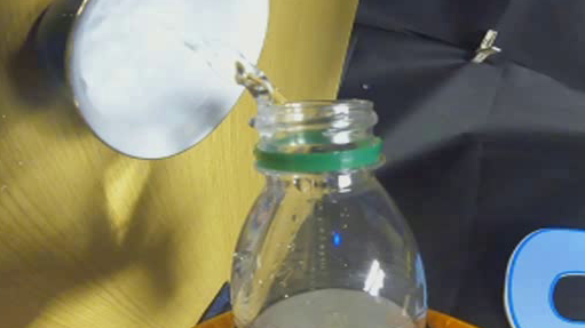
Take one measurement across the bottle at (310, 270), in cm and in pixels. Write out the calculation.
Actual size ≈ 5.3 cm
Endpoints: (232, 270), (423, 270)
Size in pixels = 423 − 232 = 191 px
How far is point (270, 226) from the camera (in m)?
0.091
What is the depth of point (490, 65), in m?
0.576
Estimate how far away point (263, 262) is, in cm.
9.1
